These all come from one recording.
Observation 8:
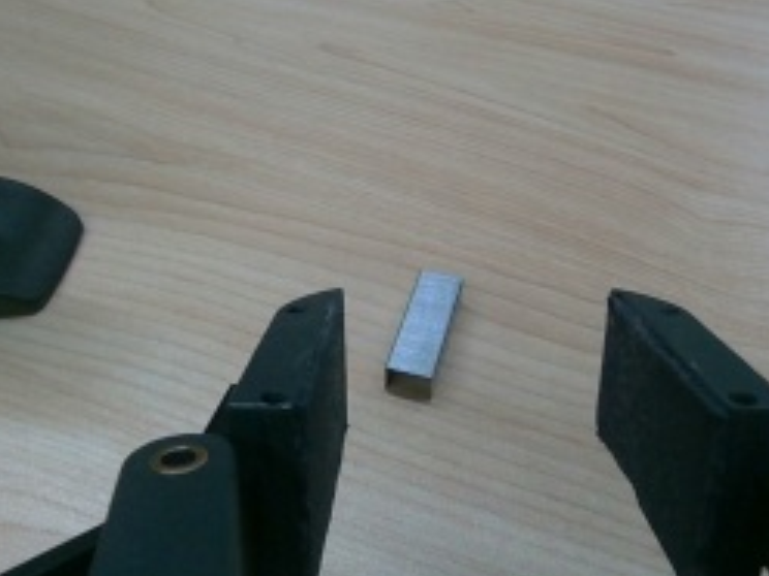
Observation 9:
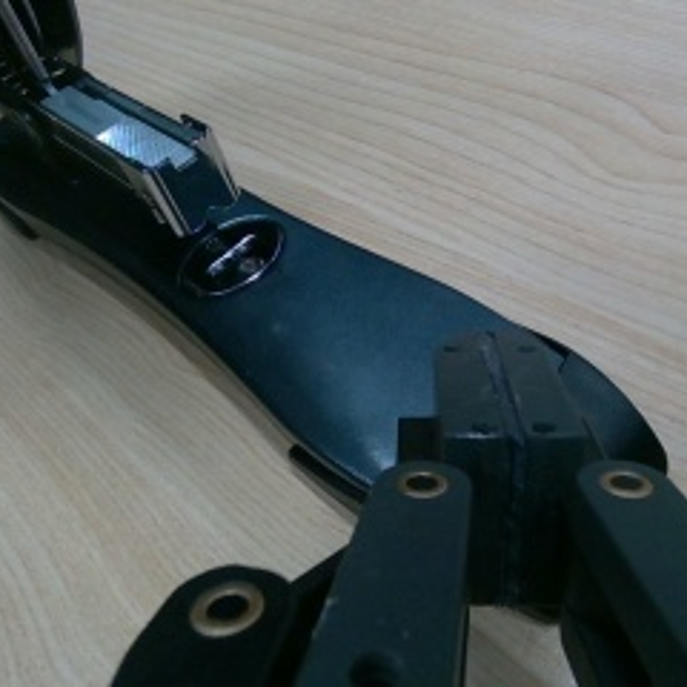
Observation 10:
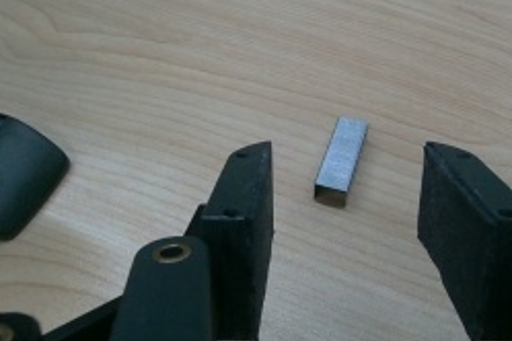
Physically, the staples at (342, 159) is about 3.6 centimetres in length.
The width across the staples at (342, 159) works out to 1.3 centimetres.
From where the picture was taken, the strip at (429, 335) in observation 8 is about 17.7 centimetres away.
